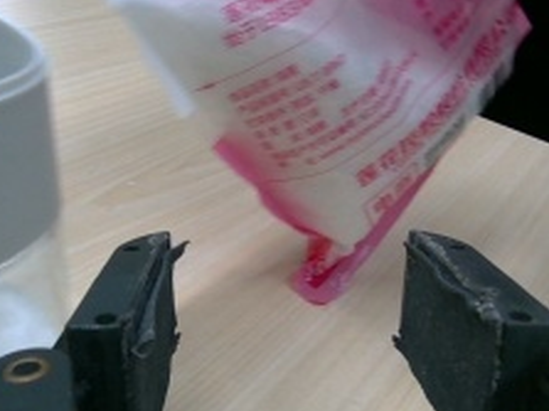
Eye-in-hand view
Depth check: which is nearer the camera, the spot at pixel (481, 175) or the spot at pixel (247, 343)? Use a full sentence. When the spot at pixel (481, 175) and the spot at pixel (247, 343) are compared by distance to the camera, the closer is the spot at pixel (247, 343).
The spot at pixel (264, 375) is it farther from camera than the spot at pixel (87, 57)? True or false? false
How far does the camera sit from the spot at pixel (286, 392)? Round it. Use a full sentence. The picture puts the spot at pixel (286, 392) at a depth of 17cm.
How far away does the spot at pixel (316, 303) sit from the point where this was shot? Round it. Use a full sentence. The spot at pixel (316, 303) has a depth from the camera of 21cm.
